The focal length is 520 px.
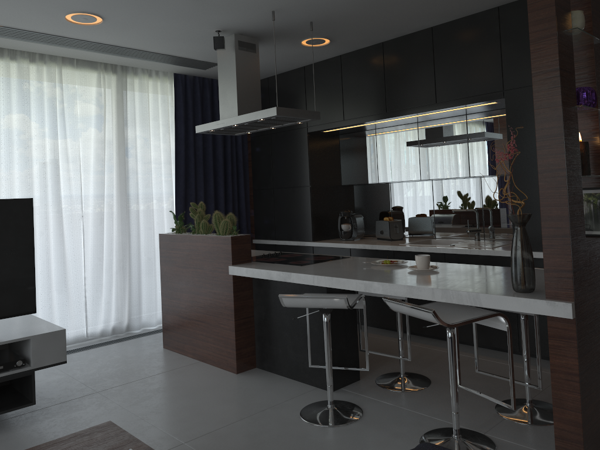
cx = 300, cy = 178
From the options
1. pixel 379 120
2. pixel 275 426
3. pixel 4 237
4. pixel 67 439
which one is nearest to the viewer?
pixel 67 439

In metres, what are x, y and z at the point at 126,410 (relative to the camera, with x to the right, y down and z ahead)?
(-1.03, 1.38, 3.08)

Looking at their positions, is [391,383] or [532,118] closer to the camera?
[391,383]

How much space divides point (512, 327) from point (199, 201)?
3245mm

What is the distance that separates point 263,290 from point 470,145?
2.20 metres

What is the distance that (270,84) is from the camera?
5664 millimetres

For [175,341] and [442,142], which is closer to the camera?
[175,341]

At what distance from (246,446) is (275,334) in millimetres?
1057

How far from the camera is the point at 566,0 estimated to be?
2.16 metres

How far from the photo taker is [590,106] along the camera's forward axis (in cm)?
225

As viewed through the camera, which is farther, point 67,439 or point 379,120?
point 379,120

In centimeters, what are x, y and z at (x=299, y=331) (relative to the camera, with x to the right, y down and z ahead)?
(-1, 101, 342)

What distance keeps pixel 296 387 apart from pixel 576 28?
2574 mm

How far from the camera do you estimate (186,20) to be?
3794mm

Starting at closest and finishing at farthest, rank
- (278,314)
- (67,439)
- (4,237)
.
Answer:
(67,439) < (4,237) < (278,314)

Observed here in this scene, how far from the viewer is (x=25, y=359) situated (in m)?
2.92

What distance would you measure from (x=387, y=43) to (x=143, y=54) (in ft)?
7.08

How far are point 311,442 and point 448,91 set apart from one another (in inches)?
109

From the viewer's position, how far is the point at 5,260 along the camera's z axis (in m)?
3.05

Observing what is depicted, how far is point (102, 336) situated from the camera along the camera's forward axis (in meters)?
4.76

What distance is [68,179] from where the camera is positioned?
4.60 m

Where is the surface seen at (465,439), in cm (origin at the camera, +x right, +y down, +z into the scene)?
(79, 124, 247)

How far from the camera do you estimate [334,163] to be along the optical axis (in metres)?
5.51
